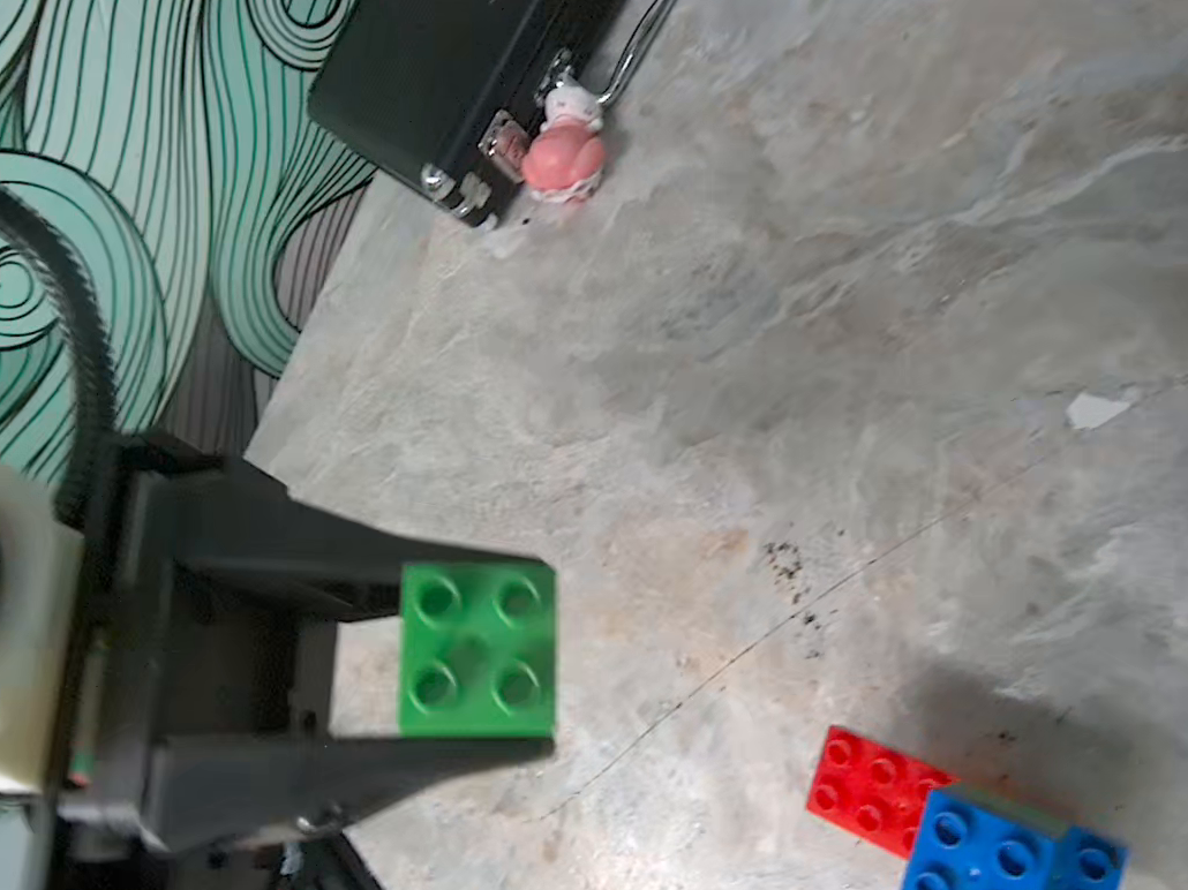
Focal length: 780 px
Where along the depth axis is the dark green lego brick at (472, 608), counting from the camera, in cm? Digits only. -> 16.1
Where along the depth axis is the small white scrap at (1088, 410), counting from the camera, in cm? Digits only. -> 32.3
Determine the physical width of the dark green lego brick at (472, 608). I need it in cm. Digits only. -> 3.1
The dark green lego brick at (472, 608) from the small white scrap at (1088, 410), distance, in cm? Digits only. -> 29.2
